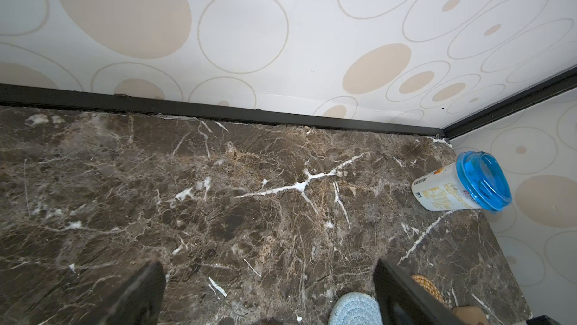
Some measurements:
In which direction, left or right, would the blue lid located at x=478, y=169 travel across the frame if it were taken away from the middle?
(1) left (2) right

2

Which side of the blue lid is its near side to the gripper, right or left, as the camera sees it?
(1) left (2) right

1

